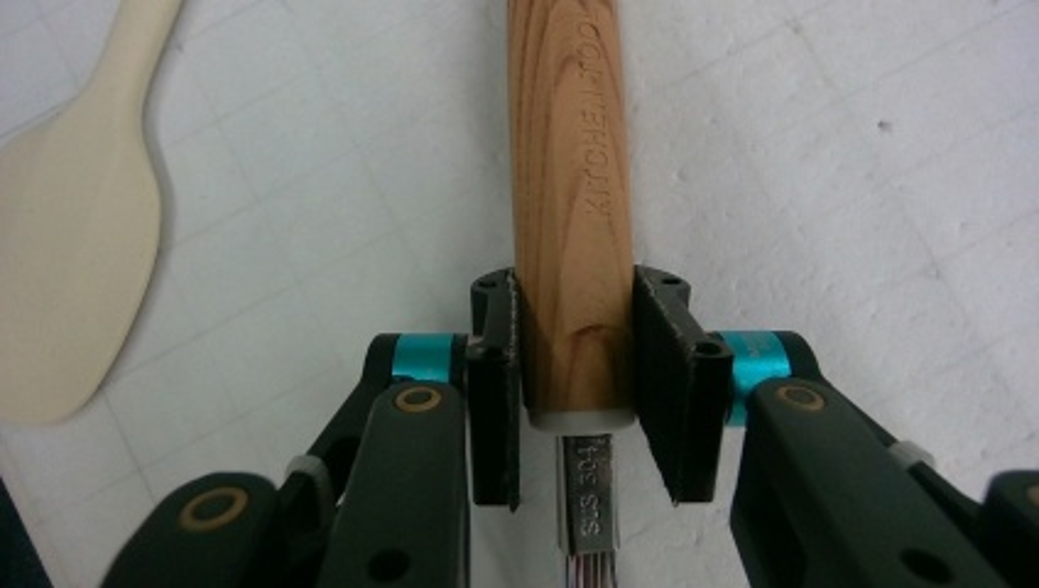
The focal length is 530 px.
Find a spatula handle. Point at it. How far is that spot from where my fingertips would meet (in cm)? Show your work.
Where the fingertips would meet: at (561, 324), depth ≈ 11.2 cm
Spatula handle: at (572, 214), depth ≈ 8.3 cm
Forward = object depth − fingertip depth = 8.3 − 11.2 = -2.9 cm
Right of the fingertips ≈ -0.1 cm
Down from the fingertips ≈ -1.9 cm
Distance = √(forward² + right² + down²) = √((-2.9)² + (-0.1)² + (-1.9)²) = 3.5 cm
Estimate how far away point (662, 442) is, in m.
0.074
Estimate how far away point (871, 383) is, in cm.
10.9
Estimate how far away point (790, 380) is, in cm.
6.8
